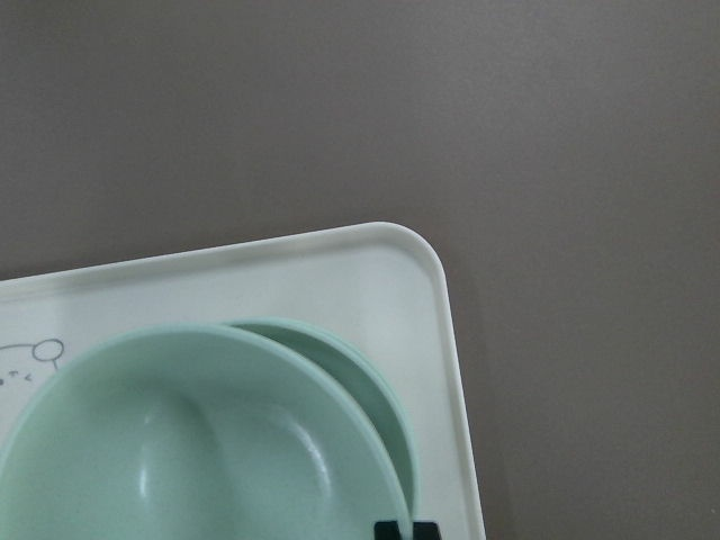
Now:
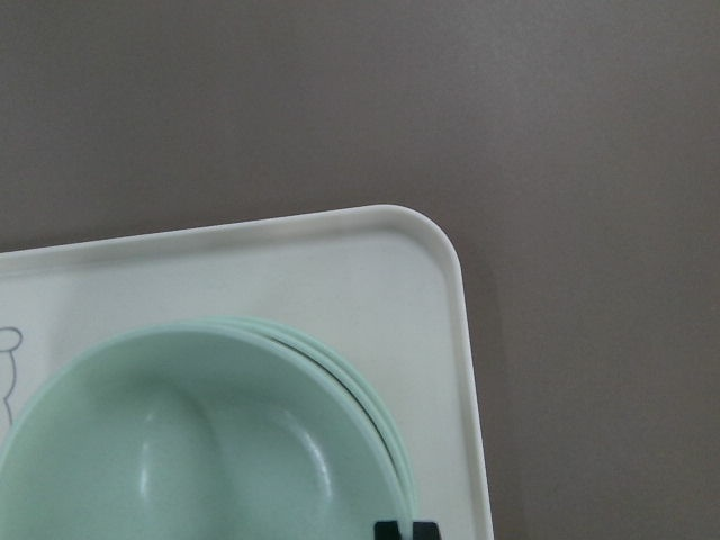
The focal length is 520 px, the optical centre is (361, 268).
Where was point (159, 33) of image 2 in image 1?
[175, 76]
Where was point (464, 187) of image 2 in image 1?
[446, 204]
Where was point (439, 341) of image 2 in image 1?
[428, 339]
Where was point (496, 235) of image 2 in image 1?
[475, 246]
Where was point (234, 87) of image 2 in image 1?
[243, 122]
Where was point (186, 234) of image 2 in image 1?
[205, 253]
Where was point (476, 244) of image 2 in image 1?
[458, 254]
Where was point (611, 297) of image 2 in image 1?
[576, 296]
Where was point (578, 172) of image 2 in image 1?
[544, 189]
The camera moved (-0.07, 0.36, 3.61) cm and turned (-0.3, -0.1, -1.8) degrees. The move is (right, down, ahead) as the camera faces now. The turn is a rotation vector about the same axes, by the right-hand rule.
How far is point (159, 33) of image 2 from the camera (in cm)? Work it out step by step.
In image 1: (175, 76)
Lens distortion: small
Corrected for the turn = (175, 76) rotated by (0.3, 0.1, 1.8) degrees = (182, 67)
Shift in y = 67 − 33 = 34 px
Pixels from centre = 67 − 268 = -201 px
Depth = (focal length × move down − pixels from centre × move ahead) ÷ shift = (520 × 0.36 − (-201) × 3.61) ÷ 34 = (187.2 − (-725.61)) ÷ 34 = 912.81 ÷ 34 = 26.8 cm
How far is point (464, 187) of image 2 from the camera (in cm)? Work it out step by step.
In image 1: (446, 204)
Lens distortion: small
Corrected for the turn = (446, 204) rotated by (0.3, 0.1, 1.8) degrees = (449, 204)
Shift in y = 204 − 187 = 17 px
Pixels from centre = 204 − 268 = -64 px
Depth = (focal length × move down − pixels from centre × move ahead) ÷ shift = (520 × 0.36 − (-64) × 3.61) ÷ 17 = (187.2 − (-231.04)) ÷ 17 = 418.24 ÷ 17 = 24.6 cm
